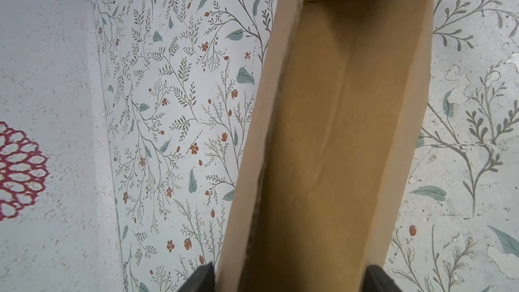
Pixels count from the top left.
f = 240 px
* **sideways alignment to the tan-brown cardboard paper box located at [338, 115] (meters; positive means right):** +0.016
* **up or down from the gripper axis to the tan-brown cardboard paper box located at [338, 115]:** up
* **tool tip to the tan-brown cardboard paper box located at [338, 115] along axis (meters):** 0.015
